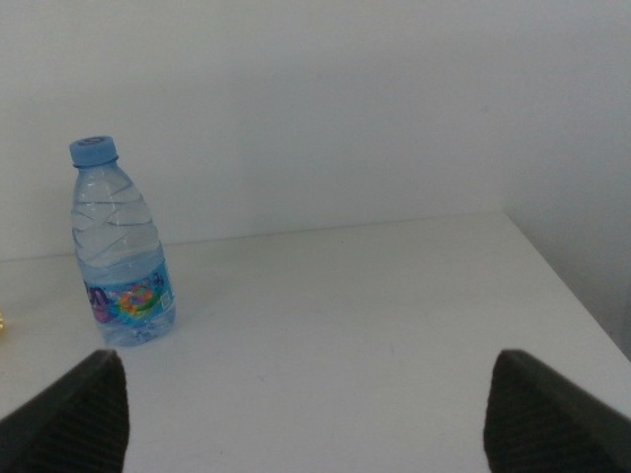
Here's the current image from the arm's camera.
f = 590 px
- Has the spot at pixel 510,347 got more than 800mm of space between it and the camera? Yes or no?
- no
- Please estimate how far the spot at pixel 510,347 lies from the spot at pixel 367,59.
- Looks like 29.9cm.
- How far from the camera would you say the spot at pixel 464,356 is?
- The camera is 43.1cm from the spot at pixel 464,356.
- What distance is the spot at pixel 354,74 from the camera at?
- It's about 58.2cm away.
